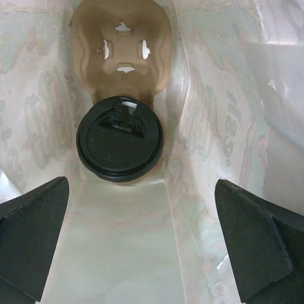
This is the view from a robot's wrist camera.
Operator: For a 6 inches opening, is the round black plastic lid at <120, 145> narrow enough?
Robot: Yes.
Operator: How far is the tan moulded cup carrier at <120, 50> to the round black plastic lid at <120, 145>? Roughly is fine.
Robot: Roughly 5 inches.
Operator: How far is the tan moulded cup carrier at <120, 50> from me, looking through this camera? Roughly is fine.
Robot: 11 inches, roughly.
